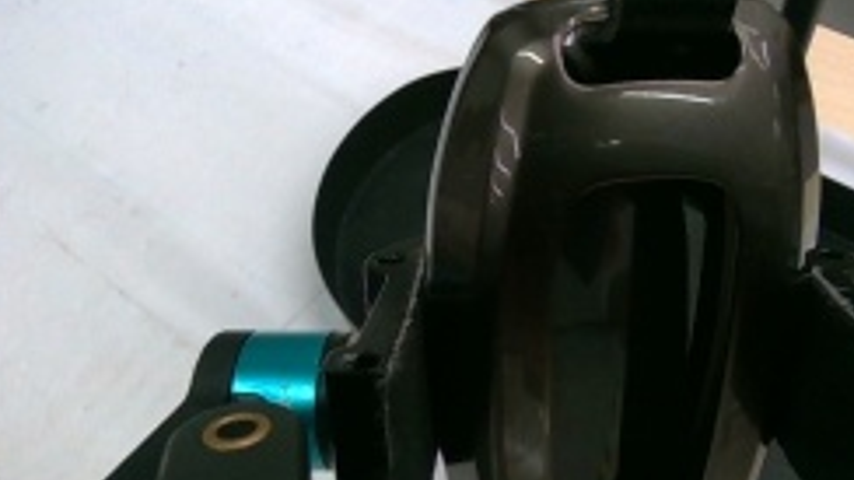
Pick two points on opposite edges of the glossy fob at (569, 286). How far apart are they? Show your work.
Physical size ≈ 4.0 cm
Opposite edges: (429, 277), (785, 300)
Size in the image = √((785 - 429)² + (300 - 277)²) = 357 px
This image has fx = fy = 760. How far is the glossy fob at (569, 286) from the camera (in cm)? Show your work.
Depth = focal length · physical size / size in the image = 760 · 4.0 / 357 = 8.5 cm
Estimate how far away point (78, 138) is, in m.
0.37
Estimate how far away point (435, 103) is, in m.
0.35
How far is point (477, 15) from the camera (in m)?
0.40
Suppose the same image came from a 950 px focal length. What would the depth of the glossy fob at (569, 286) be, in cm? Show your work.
Depth = focal length · physical size / size in the image = 950 · 4.0 / 357 = 10.6 cm
